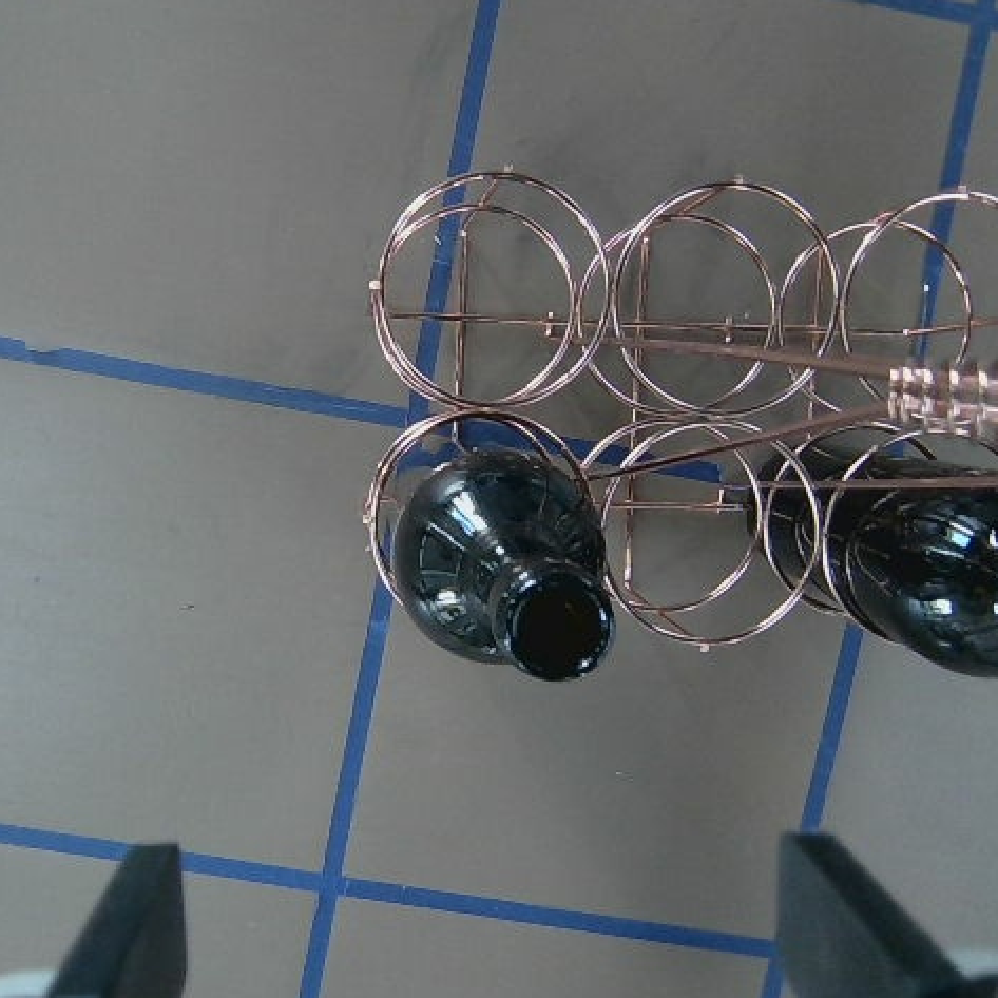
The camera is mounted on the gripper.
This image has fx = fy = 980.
**Question:** Estimate the distance between the fingertips and the bottle at column 496, row 545.
**Answer:** about 5.6 inches

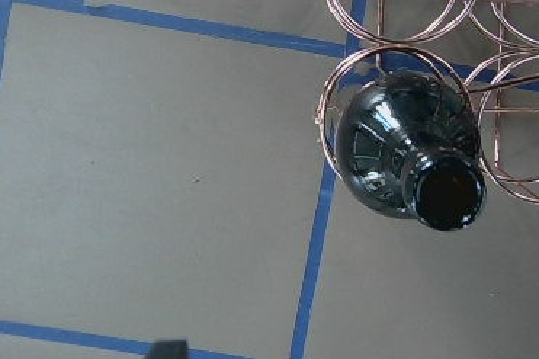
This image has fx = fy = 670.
**Question:** Estimate the distance between the fingertips and the bottle at column 392, row 137.
**Answer:** about 6.0 inches

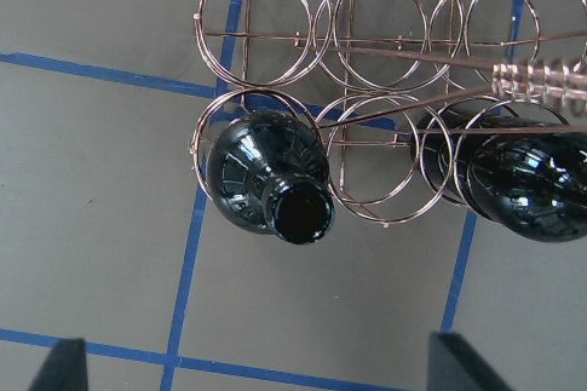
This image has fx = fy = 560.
**Question:** Estimate the distance between the fingertips and the bottle at column 266, row 161.
**Answer:** about 5.8 inches

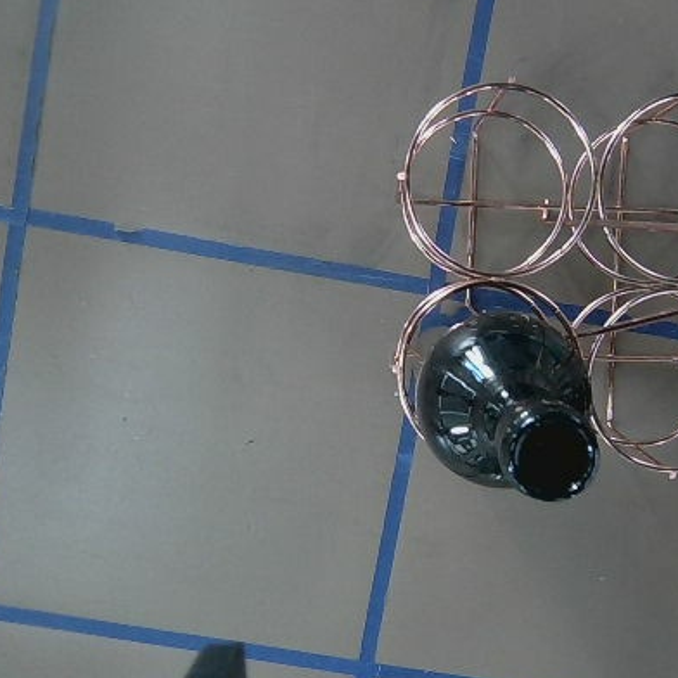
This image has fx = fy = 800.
**Question:** Estimate the distance between the fingertips and the bottle at column 504, row 386.
**Answer:** about 5.7 inches

